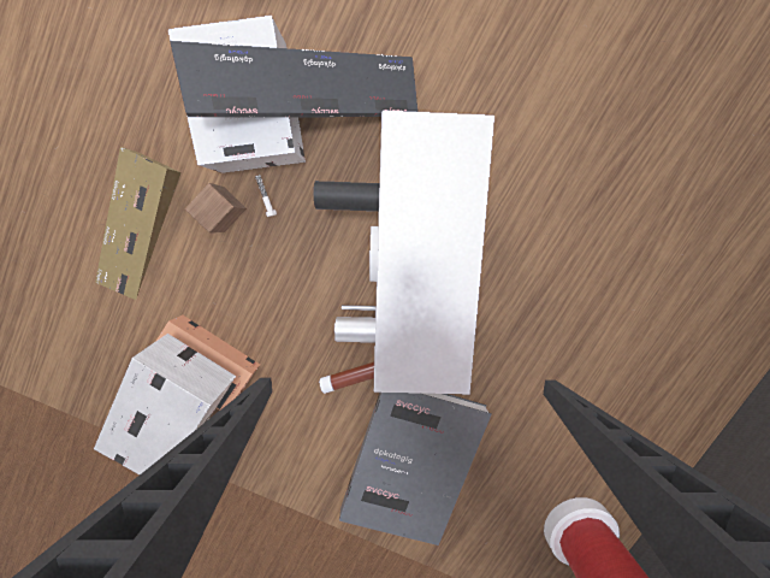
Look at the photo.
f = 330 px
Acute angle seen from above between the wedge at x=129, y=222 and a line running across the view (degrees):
64
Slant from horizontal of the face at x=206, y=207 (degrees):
0
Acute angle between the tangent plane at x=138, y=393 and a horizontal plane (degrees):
15
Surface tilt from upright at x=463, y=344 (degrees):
90
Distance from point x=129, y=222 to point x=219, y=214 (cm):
10.7
